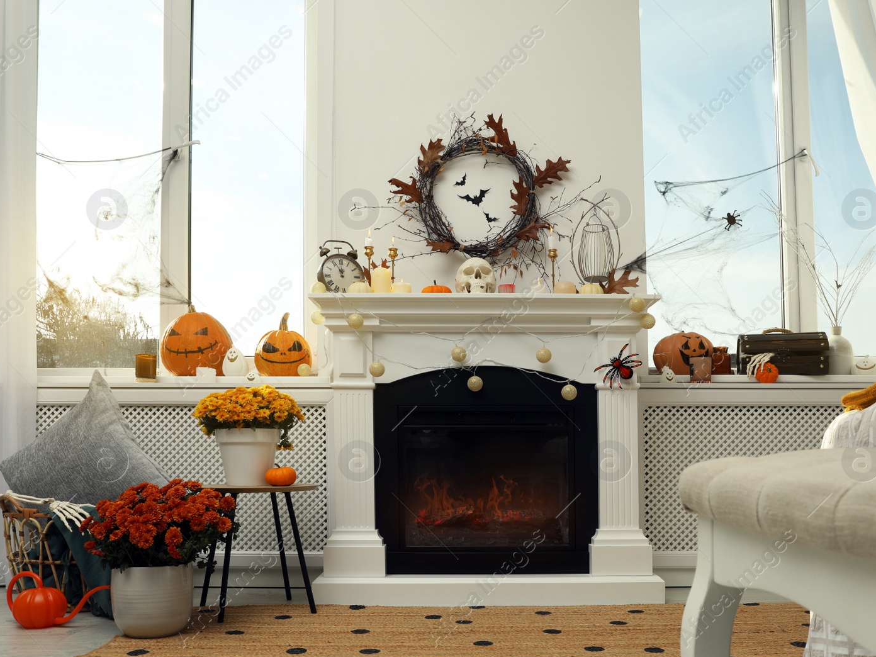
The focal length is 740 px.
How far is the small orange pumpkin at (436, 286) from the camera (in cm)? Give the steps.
Edge pixels: (421, 290), (451, 290)
True span ≈ 12.4 cm
Span in the image = 451 - 421 = 30 px
Distance from the camera = focal length · true span / span in the image = 740 · 12.4 / 30 = 305.9 cm
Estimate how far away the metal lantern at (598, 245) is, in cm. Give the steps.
Edge pixels: (594, 215), (593, 283)
True span ≈ 28.4 cm
Span in the image = √((594 - 593)² + (283 - 215)²) = 68 px
Distance from the camera = focal length · true span / span in the image = 740 · 28.4 / 68 = 309.1 cm
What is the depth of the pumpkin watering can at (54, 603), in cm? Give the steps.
Edge pixels: (17, 573), (107, 589)
True span ≈ 29.3 cm
Span in the image = √((107 - 17)² + (589 - 573)²) = 91 px
Distance from the camera = focal length · true span / span in the image = 740 · 29.3 / 91 = 238.3 cm
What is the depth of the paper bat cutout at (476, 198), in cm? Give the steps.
Edge pixels: (459, 197), (490, 190)
True span ≈ 14.4 cm
Span in the image = √((490 - 459)² + (197 - 190)²) = 32 px
Distance from the camera = focal length · true span / span in the image = 740 · 14.4 / 32 = 333.0 cm
